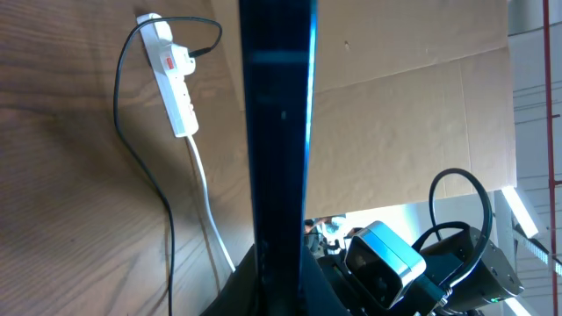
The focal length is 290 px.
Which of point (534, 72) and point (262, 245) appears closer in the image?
point (262, 245)

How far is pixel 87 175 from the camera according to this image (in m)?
0.312

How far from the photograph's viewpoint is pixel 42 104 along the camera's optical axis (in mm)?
277

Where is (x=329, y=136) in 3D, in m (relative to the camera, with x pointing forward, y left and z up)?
(0.879, -0.142, 0.066)

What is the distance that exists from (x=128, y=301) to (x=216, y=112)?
484 millimetres

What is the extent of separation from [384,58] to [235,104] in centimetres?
45.6

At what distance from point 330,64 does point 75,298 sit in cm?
76.1

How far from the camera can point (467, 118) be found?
792 millimetres

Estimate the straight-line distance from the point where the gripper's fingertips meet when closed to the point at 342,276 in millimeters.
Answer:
148

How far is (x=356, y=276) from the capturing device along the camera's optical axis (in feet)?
0.660

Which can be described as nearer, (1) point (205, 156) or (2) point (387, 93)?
(1) point (205, 156)

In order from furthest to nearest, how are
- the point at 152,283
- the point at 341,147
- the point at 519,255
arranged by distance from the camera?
the point at 519,255 > the point at 341,147 > the point at 152,283

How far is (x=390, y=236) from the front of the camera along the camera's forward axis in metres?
0.177

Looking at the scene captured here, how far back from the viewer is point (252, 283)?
2.65 inches

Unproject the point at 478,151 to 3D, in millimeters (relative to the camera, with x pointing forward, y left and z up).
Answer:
(809, -557, 19)

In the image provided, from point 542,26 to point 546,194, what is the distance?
5.220 ft

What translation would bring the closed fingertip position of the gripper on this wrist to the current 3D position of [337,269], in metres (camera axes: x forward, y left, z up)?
(0.132, -0.044, -0.056)

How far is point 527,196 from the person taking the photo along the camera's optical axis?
2.838 meters

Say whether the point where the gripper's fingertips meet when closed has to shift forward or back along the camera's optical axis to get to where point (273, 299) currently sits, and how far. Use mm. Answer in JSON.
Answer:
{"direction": "back", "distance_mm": 26}

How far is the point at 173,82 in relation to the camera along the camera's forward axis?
0.487 meters

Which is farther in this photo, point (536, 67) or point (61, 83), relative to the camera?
point (536, 67)

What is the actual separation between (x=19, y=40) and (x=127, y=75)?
0.148 metres

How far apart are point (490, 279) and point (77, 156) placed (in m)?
0.400

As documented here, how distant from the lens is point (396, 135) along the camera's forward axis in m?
0.840

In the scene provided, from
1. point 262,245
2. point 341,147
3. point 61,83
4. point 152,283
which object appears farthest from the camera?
point 341,147

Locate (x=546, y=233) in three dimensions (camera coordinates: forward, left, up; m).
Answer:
(2.916, -2.716, -0.775)

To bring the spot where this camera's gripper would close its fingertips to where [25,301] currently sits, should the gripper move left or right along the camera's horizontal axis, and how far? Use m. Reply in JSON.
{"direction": "left", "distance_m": 0.209}
